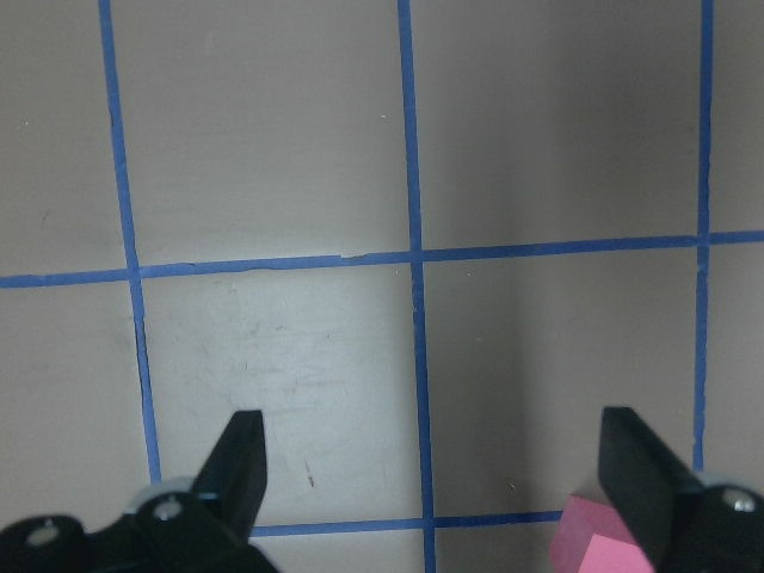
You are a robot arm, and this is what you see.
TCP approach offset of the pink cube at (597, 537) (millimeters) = 236
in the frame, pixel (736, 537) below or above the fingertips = below
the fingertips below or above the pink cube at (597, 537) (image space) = above
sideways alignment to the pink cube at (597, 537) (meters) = 0.14 to the right
